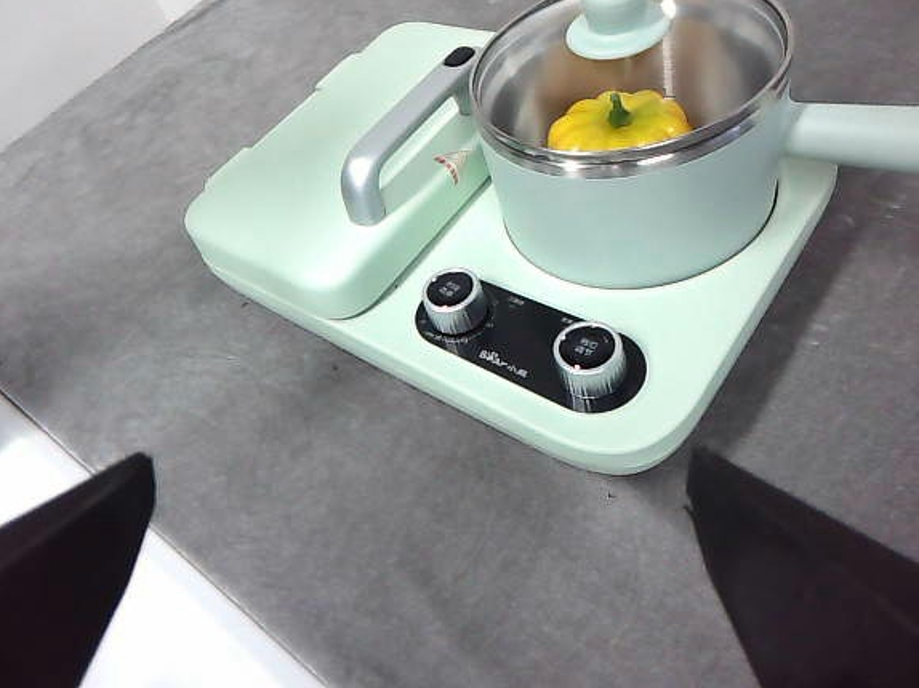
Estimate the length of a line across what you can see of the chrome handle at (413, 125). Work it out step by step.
True size ≈ 12.7 cm
Edge pixels: (346, 208), (475, 52)
Apparent size = √((475 − 346)² + (208 − 52)²) = 202 px
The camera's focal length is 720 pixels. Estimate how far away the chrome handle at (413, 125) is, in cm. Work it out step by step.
Depth = focal length × true size / apparent size = 720 × 12.7 / 202 = 45.3 cm
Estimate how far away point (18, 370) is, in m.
0.572
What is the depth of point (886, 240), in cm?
42.5
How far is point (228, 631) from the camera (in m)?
0.383
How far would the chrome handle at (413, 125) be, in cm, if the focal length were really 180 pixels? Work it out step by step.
Depth = focal length × true size / apparent size = 180 × 12.7 / 202 = 11.3 cm
